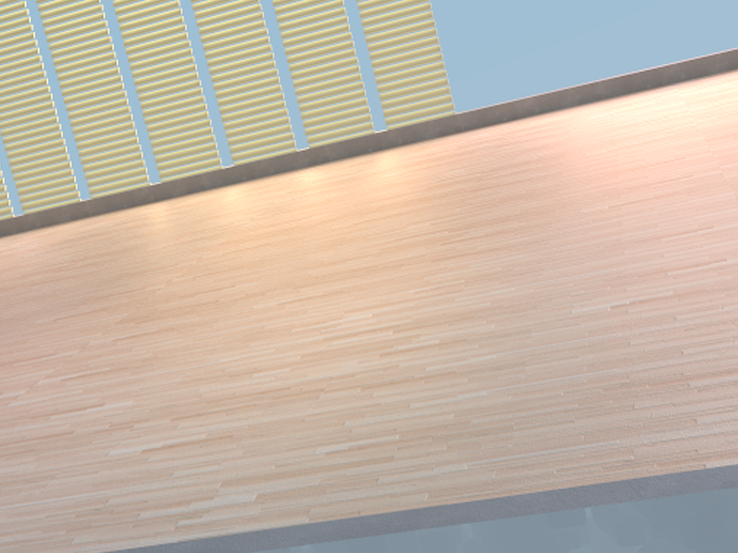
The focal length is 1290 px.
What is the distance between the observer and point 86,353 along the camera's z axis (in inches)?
204

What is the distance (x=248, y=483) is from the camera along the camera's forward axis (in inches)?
125

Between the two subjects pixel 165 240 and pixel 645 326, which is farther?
pixel 165 240

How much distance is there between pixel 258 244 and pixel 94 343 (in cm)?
172

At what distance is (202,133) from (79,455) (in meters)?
6.79

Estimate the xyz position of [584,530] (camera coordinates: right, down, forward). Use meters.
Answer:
(0.36, 0.43, 2.26)

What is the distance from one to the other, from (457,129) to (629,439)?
719cm

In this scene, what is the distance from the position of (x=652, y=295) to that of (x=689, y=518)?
187 cm

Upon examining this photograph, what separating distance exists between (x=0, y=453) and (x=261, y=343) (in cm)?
105

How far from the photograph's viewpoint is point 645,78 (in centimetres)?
963

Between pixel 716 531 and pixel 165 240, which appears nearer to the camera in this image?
pixel 716 531

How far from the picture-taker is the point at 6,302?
705cm

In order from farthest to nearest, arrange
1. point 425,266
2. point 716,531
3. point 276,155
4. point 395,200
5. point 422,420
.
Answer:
point 276,155 → point 395,200 → point 425,266 → point 422,420 → point 716,531

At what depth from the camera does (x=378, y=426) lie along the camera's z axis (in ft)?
11.1

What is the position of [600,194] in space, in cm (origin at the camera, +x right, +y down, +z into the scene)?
(103, -37, 591)

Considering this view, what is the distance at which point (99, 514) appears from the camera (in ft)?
10.5

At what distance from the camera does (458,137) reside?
958 centimetres

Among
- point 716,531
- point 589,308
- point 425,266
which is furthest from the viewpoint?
point 425,266

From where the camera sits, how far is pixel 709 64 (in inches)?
375

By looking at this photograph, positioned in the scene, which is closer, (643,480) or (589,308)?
(643,480)

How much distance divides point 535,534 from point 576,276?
231 centimetres

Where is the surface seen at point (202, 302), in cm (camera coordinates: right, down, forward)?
(-74, 12, 566)

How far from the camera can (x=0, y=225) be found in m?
10.8
